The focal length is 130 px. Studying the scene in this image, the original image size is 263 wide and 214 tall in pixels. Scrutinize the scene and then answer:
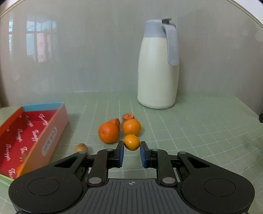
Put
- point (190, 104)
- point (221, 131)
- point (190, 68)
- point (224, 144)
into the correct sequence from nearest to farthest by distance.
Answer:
point (224, 144), point (221, 131), point (190, 104), point (190, 68)

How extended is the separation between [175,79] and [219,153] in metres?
0.232

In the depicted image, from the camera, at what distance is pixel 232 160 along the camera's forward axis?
0.179 metres

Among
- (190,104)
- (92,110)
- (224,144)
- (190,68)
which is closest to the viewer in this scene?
(224,144)

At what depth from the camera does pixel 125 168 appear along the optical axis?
191 millimetres

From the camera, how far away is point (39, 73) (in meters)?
0.408

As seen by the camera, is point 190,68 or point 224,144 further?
point 190,68

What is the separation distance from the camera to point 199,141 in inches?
9.59

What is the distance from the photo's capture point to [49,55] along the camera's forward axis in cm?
38.5

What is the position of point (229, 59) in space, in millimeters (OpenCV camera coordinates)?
(464, -234, 434)

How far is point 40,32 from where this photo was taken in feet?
1.096

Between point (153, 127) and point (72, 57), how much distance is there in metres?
0.374

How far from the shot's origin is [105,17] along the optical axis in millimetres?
350

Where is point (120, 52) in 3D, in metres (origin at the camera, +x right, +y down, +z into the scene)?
(-0.040, -0.193, 0.412)

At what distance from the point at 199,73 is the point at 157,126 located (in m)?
0.334

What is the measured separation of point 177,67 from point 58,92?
45.1 centimetres

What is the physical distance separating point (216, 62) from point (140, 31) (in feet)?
1.170

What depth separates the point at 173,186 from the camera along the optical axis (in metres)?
0.054

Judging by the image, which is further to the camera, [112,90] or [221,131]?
[112,90]

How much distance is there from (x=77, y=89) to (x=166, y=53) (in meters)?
0.346

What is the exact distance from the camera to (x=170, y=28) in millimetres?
245

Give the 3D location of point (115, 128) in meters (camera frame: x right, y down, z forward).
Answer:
(-0.032, 0.042, 0.239)

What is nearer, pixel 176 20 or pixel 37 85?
pixel 176 20
